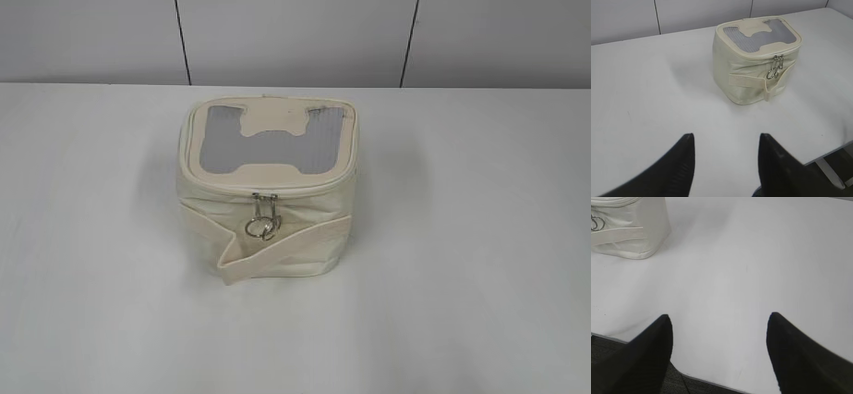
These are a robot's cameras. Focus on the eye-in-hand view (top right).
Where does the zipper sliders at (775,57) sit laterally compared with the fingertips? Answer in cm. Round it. 9 cm right.
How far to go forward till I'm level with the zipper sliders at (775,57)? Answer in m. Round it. 0.25 m.
